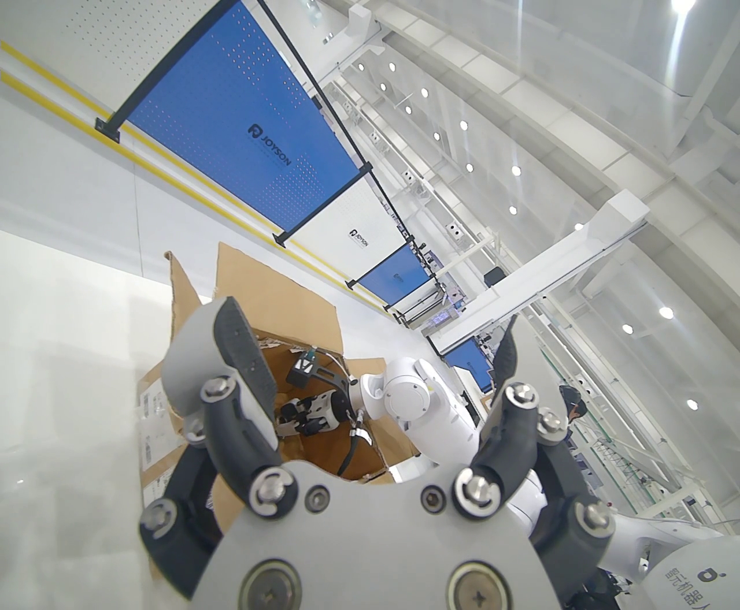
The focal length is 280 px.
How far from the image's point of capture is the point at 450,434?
0.449m

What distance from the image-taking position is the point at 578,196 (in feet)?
21.926

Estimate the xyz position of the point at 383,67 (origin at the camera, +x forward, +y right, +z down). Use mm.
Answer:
(8520, 226, -7648)

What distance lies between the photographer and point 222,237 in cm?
195.8

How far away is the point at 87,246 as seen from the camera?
1.049m

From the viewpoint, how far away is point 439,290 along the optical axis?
18.157 ft

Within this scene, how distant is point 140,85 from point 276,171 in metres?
0.937

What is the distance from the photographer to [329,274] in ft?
11.733

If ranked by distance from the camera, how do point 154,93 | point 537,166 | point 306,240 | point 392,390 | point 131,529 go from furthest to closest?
point 537,166 > point 306,240 > point 154,93 > point 392,390 > point 131,529

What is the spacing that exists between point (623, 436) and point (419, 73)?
452.42 inches

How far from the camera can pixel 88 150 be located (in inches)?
51.38

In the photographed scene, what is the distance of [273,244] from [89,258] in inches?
65.95

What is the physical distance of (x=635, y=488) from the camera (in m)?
6.088

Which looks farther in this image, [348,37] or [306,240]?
[348,37]

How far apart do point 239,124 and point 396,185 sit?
6279 millimetres

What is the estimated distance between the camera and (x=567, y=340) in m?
7.169

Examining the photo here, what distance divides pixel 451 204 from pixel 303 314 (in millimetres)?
8430

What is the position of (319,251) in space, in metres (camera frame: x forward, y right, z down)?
(3.182, -0.648, -0.627)

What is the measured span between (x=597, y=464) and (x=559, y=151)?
778.9 centimetres

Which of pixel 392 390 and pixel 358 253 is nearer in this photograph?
pixel 392 390

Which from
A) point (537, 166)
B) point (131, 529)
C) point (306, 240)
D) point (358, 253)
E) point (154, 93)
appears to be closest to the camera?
point (131, 529)

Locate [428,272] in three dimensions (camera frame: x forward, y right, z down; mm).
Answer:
(4633, 885, -560)

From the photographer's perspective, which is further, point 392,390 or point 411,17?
point 411,17
